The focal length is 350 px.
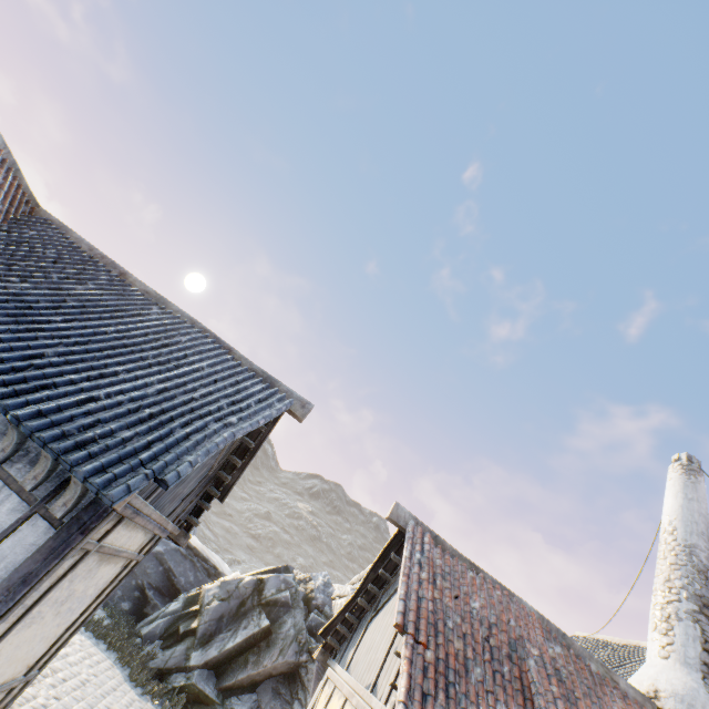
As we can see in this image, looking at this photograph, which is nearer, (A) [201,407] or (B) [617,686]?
(A) [201,407]

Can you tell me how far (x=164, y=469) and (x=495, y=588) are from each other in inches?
256

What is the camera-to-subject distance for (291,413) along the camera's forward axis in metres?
7.04

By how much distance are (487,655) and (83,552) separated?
5.81 metres

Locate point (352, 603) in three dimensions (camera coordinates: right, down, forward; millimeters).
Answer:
(-35, 5256, 7492)

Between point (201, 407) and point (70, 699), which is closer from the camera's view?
point (201, 407)

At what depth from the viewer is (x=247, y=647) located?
10.9 m

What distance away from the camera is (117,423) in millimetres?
4234

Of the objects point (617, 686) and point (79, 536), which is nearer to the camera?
point (79, 536)

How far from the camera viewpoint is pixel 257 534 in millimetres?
59594

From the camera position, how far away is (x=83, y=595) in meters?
5.04

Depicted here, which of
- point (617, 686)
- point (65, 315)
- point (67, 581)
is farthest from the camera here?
point (617, 686)

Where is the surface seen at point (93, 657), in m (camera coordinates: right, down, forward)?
(-6.46, 7.50, 8.77)

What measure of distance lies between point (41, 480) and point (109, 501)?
1372 millimetres

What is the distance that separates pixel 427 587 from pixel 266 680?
859 cm

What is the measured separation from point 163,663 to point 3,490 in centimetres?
993

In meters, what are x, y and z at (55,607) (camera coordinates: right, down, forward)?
(-3.78, 3.20, 4.49)

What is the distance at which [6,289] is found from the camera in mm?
5281

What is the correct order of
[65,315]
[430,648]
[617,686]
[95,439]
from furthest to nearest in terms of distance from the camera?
[617,686] → [65,315] → [430,648] → [95,439]

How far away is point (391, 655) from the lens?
17.4 feet

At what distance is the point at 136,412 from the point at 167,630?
36.4ft

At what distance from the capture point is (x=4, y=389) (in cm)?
379

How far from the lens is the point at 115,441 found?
3998 millimetres
